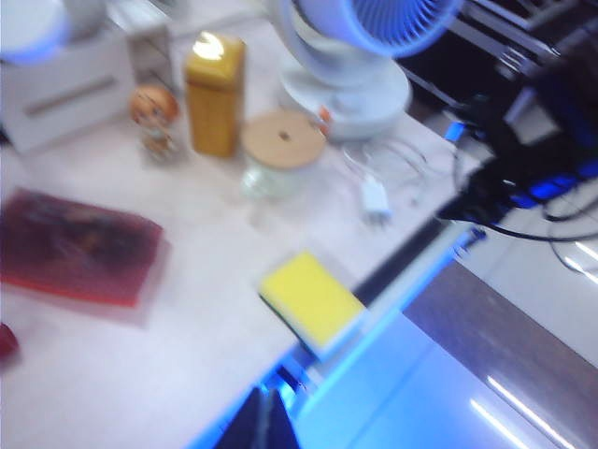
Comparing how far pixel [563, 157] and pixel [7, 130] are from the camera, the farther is pixel [7, 130].
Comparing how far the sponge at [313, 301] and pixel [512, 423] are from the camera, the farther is pixel [512, 423].
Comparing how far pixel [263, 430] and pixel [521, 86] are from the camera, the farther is pixel [521, 86].
